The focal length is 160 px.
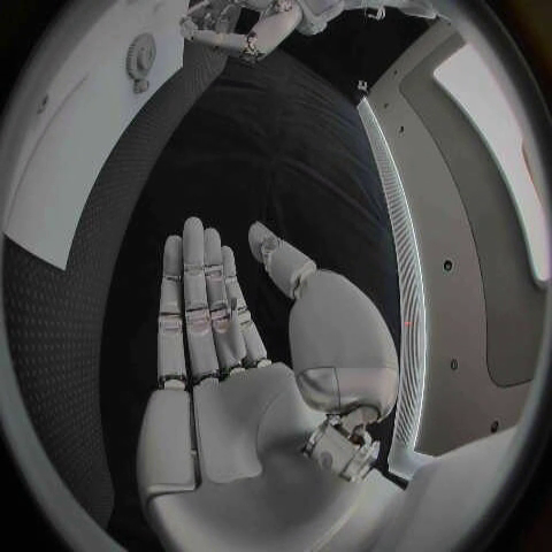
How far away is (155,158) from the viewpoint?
0.255 m
